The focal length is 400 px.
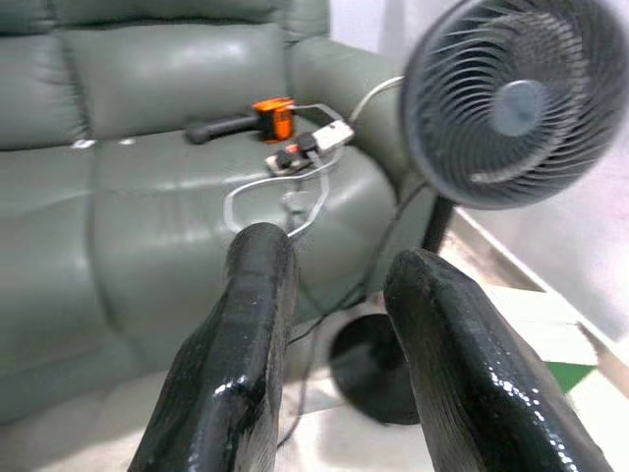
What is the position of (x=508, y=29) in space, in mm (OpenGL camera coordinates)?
(202, 219, -423)

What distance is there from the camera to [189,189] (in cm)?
79.1

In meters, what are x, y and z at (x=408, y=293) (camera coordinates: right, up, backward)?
(0.020, -0.013, -0.087)

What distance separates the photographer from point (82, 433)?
32.81 inches

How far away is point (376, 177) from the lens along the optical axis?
795 mm

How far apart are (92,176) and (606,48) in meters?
0.863

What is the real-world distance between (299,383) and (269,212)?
44.0 centimetres

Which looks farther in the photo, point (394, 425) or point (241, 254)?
point (394, 425)

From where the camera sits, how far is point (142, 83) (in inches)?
36.86

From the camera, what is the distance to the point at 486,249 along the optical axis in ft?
4.189

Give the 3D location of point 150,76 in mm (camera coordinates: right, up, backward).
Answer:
(-395, 376, -939)

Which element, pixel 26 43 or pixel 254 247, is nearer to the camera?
pixel 254 247

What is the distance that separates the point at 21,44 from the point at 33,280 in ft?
1.996

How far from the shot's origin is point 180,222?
68.1 cm

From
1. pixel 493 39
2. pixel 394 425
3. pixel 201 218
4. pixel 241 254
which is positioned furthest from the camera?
pixel 394 425

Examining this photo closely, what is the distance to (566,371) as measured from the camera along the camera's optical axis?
841mm

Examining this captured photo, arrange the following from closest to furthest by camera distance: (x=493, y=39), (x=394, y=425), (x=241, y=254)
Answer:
(x=241, y=254) → (x=493, y=39) → (x=394, y=425)

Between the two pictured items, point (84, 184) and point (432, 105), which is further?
point (84, 184)

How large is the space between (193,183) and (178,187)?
0.030 meters

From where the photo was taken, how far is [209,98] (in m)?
1.000

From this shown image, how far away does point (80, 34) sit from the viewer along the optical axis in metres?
0.907

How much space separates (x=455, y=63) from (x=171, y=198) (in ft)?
1.766

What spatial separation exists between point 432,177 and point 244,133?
1.989 feet
